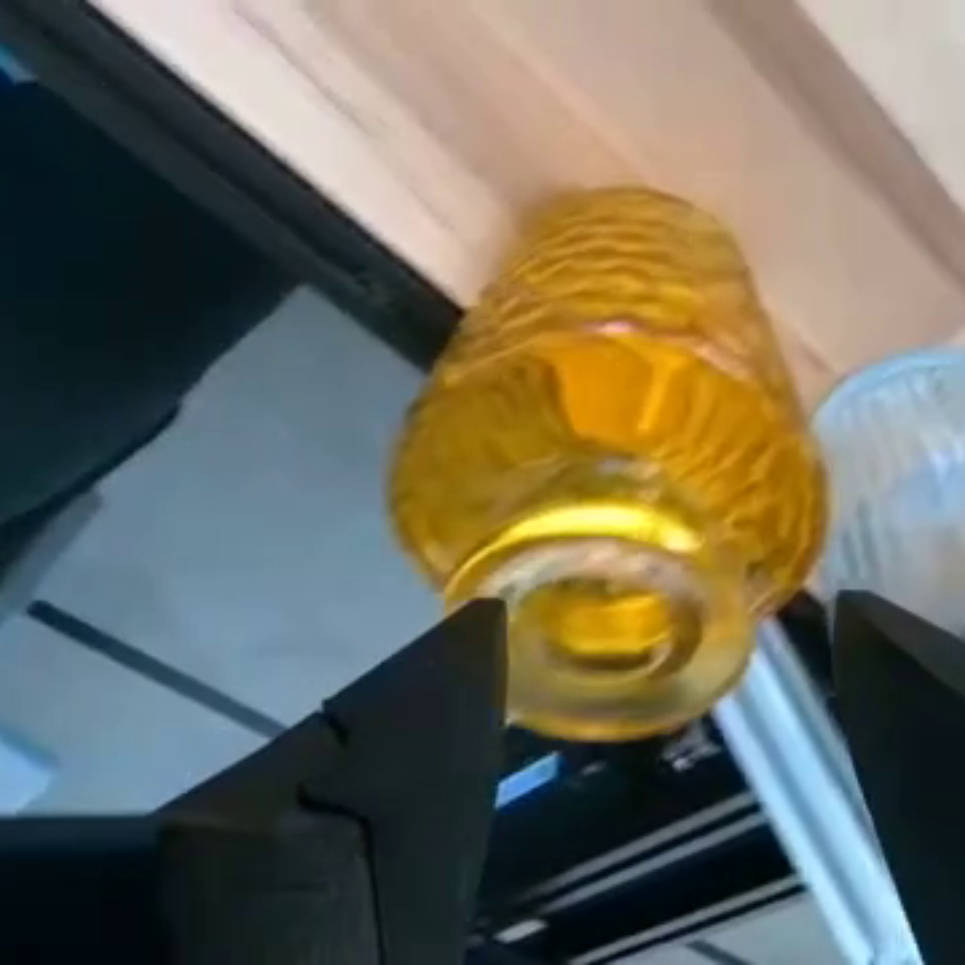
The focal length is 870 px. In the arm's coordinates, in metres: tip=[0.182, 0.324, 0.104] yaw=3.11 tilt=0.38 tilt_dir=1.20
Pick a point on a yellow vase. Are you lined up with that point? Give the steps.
Yellow vase: pixel (607, 481)
Where the gripper would land: (676, 578)
Gap right in the picture ≈ -0.010 m
Gap up in the picture ≈ 0.011 m
Picture right, in the arm's axes = (cos(yaw), sin(yaw)) = (cos(3.11), sin(3.11)) = (-1.000, 0.032)
Picture up, in the arm's axes = (-sin(yaw), cos(yaw)) = (-0.032, -1.000)
Move = gap right · picture right + gap up · picture up = -0.010 · (-1.000, 0.032) + 0.011 · (-0.032, -1.000) = (0.010, -0.011) m
Target = tip + move = (0.182, 0.324) + (0.010, -0.011) = (0.192, 0.313) m
Length of the move = √(0.010² + (-0.011)²) = 0.015 m
Lined up (within 0.02 m)? 0.015 < 0.02, so yes
